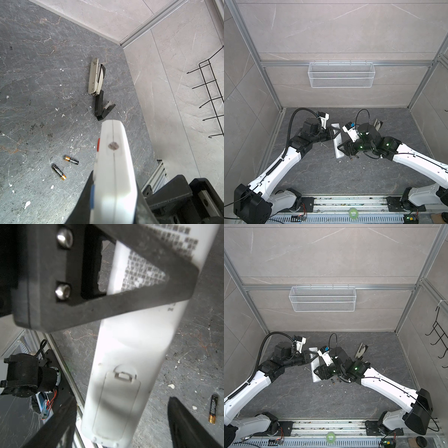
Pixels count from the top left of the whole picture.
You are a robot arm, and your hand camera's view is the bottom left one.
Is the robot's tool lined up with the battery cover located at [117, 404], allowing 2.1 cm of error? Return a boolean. True
